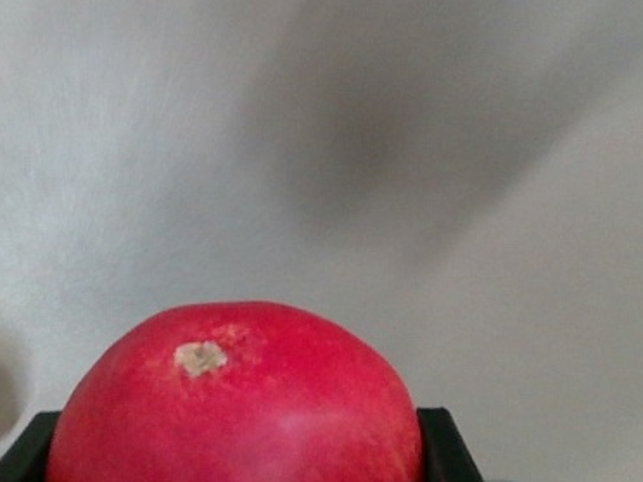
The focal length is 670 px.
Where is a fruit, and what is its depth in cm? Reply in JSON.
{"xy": [235, 453], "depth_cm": 10.4}
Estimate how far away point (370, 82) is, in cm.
19.5
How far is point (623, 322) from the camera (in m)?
0.228
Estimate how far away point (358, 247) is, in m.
0.221
